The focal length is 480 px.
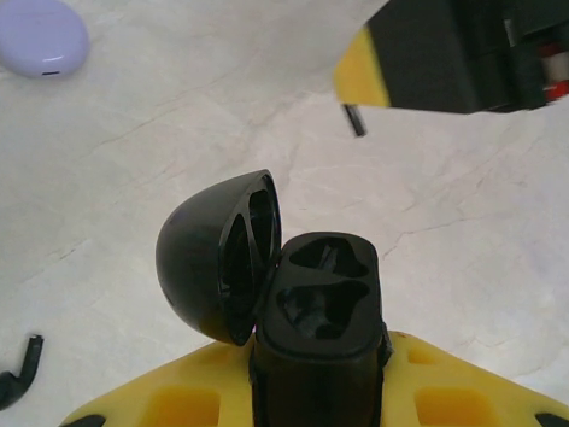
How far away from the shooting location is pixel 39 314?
234 mm

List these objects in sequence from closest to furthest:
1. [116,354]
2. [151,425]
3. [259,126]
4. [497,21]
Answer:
[151,425], [497,21], [116,354], [259,126]

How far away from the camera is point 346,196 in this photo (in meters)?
0.322

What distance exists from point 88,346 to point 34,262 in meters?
0.049

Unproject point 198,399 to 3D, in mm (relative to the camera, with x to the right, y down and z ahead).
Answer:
(-12, 26, 70)

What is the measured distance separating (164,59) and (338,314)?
0.264 meters

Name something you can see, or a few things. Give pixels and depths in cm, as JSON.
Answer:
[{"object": "round case", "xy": [37, 35], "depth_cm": 25.9}, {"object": "charging case", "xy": [316, 358], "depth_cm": 6.7}]

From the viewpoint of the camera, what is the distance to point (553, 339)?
13.72 inches

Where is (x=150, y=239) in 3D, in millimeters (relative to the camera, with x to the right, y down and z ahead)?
(-73, 14, 264)

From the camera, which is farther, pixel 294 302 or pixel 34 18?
pixel 34 18

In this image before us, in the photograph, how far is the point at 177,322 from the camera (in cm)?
25.5

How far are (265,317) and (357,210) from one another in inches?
9.92

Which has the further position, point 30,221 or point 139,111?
point 139,111

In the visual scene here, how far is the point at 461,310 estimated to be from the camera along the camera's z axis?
326 millimetres

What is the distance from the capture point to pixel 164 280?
0.074m

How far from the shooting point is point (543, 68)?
0.509ft

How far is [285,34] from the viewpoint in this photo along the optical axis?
1.146 ft

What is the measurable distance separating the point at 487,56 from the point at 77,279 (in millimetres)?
215
